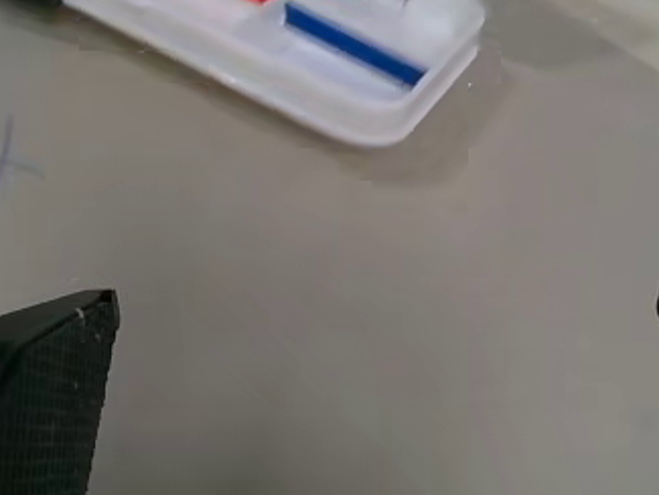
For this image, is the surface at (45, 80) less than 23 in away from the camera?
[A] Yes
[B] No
[A]
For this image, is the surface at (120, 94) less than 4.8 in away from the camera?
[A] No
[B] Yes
[A]
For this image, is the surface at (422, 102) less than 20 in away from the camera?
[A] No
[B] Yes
[B]
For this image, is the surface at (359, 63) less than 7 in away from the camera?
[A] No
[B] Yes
[A]
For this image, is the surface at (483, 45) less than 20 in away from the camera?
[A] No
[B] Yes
[B]
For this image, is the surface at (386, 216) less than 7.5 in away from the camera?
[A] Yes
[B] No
[B]
